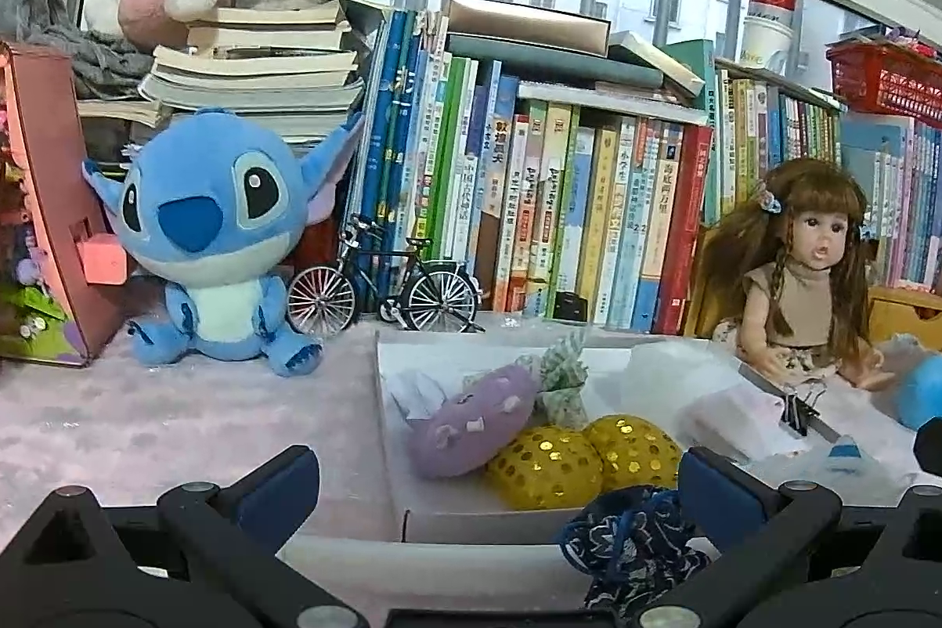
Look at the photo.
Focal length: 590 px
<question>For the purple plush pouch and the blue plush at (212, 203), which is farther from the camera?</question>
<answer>blue plush</answer>
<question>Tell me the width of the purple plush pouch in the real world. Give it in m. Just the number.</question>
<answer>0.036</answer>
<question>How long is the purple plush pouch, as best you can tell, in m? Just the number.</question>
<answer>0.079</answer>
